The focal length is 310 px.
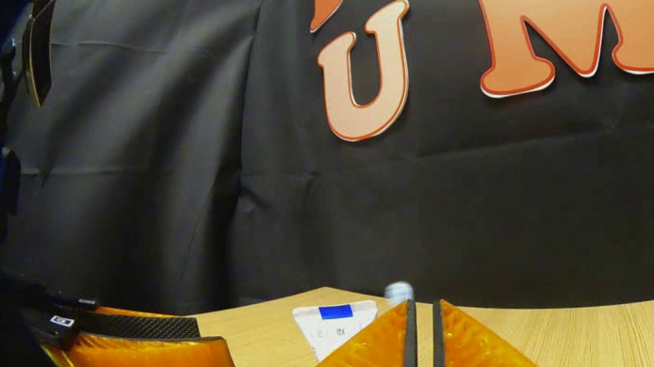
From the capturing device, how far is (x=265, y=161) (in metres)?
0.88

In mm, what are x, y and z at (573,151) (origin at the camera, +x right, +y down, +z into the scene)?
(331, -51, 308)

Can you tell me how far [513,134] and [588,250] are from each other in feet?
0.77

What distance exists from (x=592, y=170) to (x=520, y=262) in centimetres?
19.3

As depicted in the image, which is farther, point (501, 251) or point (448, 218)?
point (448, 218)

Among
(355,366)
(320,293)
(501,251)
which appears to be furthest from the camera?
(320,293)

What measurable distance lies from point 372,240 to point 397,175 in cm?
16.6

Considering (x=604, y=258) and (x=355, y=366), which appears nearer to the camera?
(x=355, y=366)

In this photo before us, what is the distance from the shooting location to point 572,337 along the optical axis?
0.767 feet

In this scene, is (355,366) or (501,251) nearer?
(355,366)

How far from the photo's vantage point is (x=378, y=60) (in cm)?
60.0

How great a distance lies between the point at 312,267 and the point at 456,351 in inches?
29.31

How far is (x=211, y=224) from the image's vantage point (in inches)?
33.77

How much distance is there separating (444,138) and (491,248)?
226mm

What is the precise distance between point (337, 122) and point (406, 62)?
23.8 cm

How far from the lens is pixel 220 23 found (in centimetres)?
90.7

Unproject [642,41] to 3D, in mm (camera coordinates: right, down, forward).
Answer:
(406, -232, 190)

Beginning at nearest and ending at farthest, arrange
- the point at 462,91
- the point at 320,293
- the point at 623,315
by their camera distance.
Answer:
the point at 623,315, the point at 462,91, the point at 320,293

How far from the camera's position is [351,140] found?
669mm

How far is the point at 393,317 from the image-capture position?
0.13 m

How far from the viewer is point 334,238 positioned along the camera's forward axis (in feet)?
2.38

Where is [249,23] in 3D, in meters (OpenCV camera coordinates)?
(-0.347, -0.665, 0.973)

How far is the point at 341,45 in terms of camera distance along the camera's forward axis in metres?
0.70
